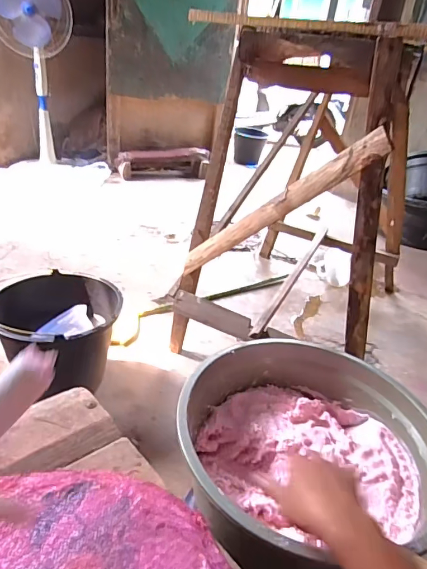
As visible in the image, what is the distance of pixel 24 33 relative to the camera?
238.4 cm

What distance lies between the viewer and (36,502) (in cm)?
50.5

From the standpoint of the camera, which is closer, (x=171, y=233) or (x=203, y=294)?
(x=203, y=294)

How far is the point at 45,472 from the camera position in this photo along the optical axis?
568 mm

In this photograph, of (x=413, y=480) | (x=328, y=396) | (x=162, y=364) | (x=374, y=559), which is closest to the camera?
(x=374, y=559)

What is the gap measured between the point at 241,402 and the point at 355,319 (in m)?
0.346

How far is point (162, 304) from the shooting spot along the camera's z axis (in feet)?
5.013

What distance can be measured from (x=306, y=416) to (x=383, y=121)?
1.823ft

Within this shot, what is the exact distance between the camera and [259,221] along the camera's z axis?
97.5 centimetres

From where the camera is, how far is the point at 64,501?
51.1 centimetres

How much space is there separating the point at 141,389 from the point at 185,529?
2.157 feet

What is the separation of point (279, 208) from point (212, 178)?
21.9 centimetres

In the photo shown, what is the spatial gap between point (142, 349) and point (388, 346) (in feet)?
2.724

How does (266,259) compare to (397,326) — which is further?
(266,259)

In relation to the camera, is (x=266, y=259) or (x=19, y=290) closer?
(x=19, y=290)

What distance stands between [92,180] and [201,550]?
2518mm

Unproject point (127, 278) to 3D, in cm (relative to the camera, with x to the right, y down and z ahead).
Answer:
(-33.7, -2.3, 168.4)

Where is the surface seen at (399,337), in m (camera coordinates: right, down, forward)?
(0.660, 0.188, 1.522)

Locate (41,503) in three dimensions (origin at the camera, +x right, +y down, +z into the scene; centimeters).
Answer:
(-20.3, 25.8, 50.5)

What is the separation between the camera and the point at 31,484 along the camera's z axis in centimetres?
53.6

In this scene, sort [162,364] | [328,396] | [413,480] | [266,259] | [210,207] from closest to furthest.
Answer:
[413,480] < [328,396] < [210,207] < [162,364] < [266,259]

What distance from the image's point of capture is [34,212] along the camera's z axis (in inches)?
87.48

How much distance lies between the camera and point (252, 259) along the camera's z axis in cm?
194.9
